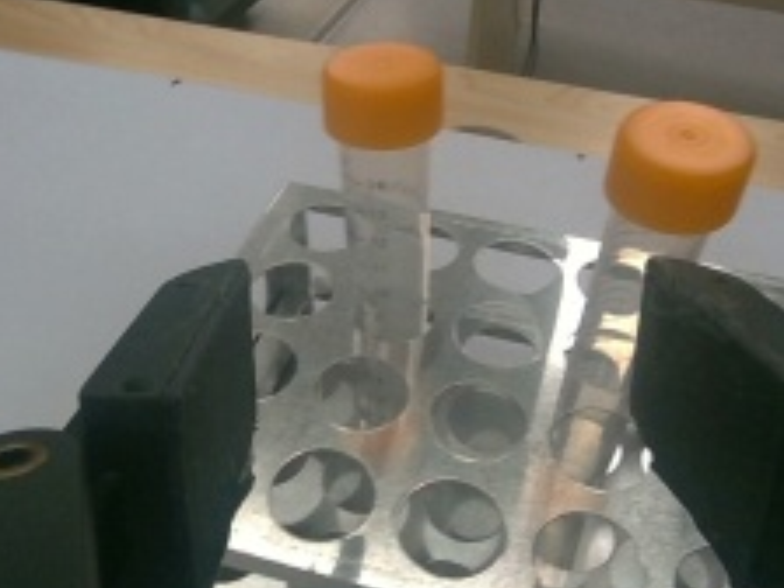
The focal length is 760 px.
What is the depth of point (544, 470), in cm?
13.7
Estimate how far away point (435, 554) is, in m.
0.126
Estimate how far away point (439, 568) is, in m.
0.124
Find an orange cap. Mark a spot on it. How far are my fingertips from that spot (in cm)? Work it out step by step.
Where the fingertips would meet: pixel (450, 384), depth ≈ 11.2 cm
Orange cap: pixel (383, 75), depth ≈ 12.5 cm
Ahead = object depth − fingertip depth = 12.5 − 11.2 = 1.3 cm
Right of the fingertips ≈ -1.0 cm
Down from the fingertips ≈ -5.0 cm
Total distance = √(ahead² + right² + down²) = √(1.3² + (-1.0)² + (-5.0)²) = 5.3 cm
